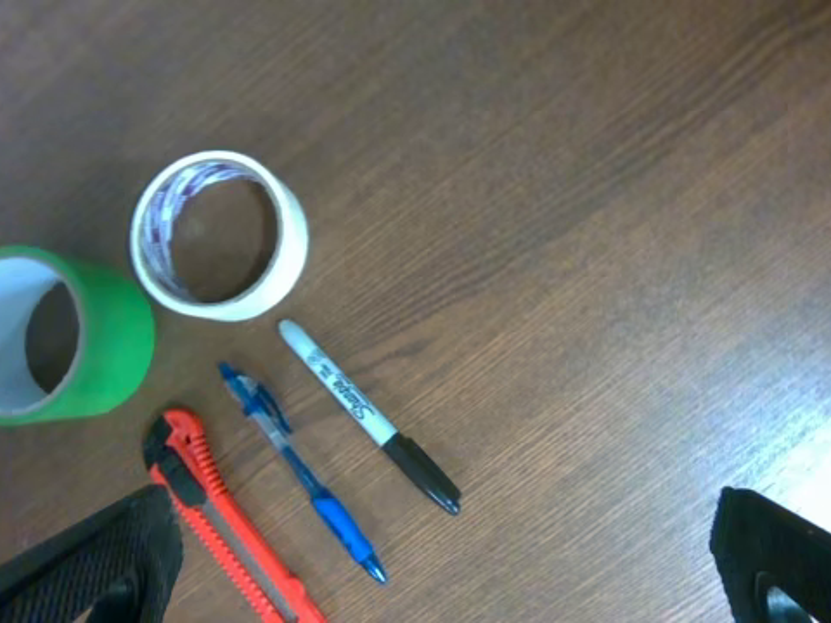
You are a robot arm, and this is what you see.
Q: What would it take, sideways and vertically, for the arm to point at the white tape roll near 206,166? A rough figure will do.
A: Left 5 in / up 1 in
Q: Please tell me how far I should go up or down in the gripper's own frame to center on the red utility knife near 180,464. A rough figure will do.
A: Down 5 in
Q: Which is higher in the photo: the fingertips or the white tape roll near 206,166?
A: The white tape roll near 206,166
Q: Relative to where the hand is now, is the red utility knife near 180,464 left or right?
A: Left
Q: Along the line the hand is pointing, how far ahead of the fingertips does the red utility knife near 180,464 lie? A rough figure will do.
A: About 7 in
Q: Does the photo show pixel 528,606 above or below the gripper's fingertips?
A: Below
